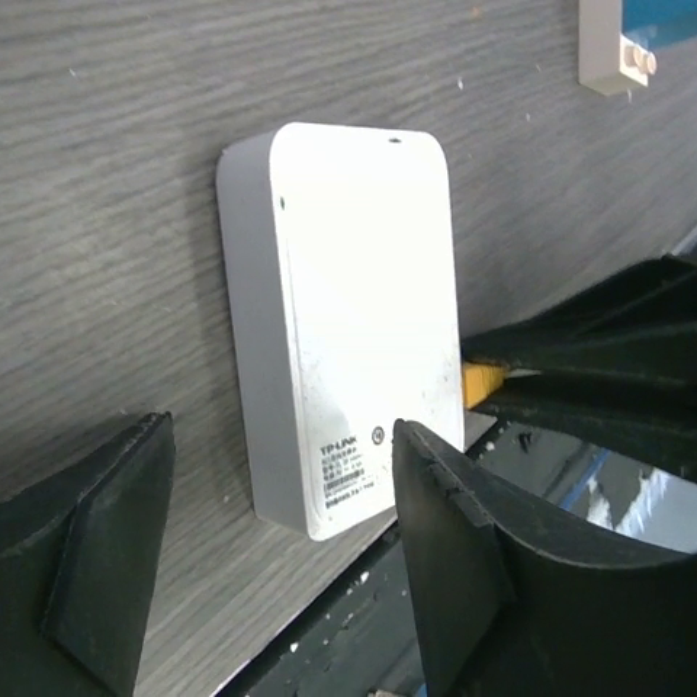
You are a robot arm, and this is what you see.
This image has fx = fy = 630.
Prompt: Please estimate the real-world length of the white box at pixel (330, 189), taking its longest visible dimension. (Unit: metres)
Response: 0.101 m

Prompt: Where along the depth axis is the white box at pixel (330, 189), counting from the camera (metres)?
Response: 0.153 m

